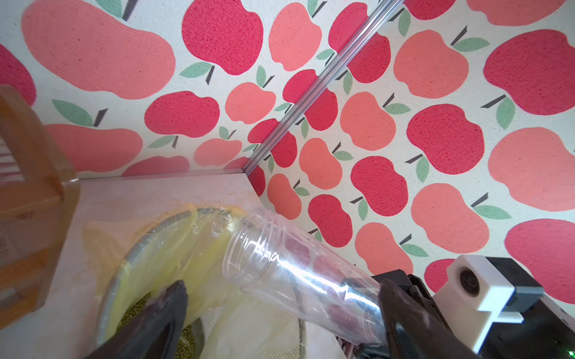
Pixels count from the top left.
The depth of the spot at pixel [221, 209] is 28.4 cm.
Along the camera's viewing axis, the spot at pixel [437, 18] is 53.9 cm out.
Of the spot at pixel [405, 219] and the spot at pixel [47, 337], the one farther from the camera is the spot at pixel [405, 219].
In the depth comparison of the spot at pixel [280, 323] and the spot at pixel [169, 130], the closer one is the spot at pixel [280, 323].
From where the picture was taken, the spot at pixel [239, 327] is about 30.9 cm away.
The spot at pixel [239, 327] and the spot at pixel [437, 18] sit about 81.4 cm from each other.
